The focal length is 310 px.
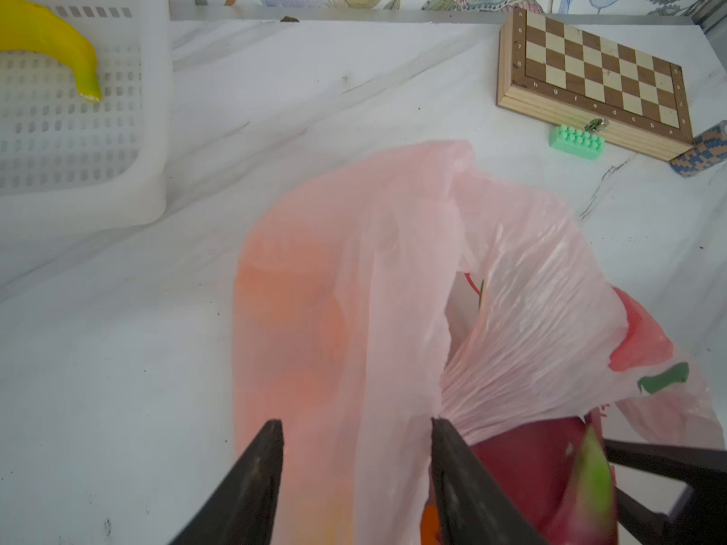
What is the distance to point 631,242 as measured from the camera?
35.0 cm

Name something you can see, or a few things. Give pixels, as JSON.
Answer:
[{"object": "plastic bag", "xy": [341, 264]}]

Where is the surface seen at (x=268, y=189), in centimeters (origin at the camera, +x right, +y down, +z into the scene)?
(-8.9, -7.3, 28.3)

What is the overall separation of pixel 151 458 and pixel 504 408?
238 millimetres

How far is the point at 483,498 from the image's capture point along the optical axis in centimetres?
6.6

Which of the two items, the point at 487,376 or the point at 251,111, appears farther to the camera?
the point at 251,111

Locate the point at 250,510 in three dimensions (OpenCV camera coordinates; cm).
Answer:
(-2.5, 4.9, 6.8)

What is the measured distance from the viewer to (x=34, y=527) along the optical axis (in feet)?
0.649

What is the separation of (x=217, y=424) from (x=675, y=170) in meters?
0.579

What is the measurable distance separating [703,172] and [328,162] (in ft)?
1.600

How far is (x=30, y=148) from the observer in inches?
9.69

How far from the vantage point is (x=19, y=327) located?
22.1 cm

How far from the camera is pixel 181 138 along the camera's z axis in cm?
27.9

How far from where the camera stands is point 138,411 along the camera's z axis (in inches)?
8.79

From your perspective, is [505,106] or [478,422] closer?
[478,422]

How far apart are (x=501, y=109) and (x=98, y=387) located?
46.5 centimetres

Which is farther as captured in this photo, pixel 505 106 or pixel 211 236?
pixel 505 106

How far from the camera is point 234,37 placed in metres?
0.317
